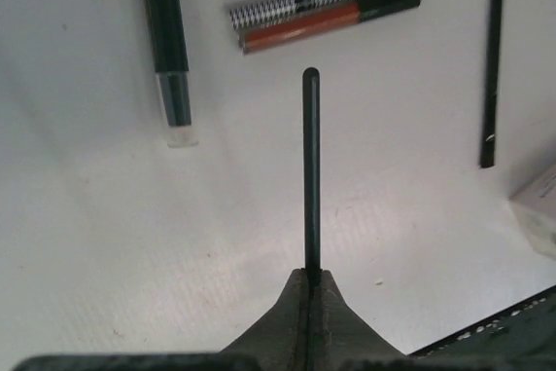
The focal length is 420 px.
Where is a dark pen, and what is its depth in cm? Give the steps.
Pixel: (164, 18)
Edges: (156, 71), (188, 66)
Size in the image = sqrt((188 - 156)**2 + (71 - 66)**2) = 32 px
Real size ~ 1.6 cm
Distance from the camera = focal length * real size / size in the image = 420 * 1.6 / 32 = 21.0 cm
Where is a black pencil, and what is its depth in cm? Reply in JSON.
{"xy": [491, 97], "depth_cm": 27.1}
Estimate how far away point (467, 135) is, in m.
0.278
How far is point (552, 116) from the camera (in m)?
0.293
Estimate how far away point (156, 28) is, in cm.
20.0
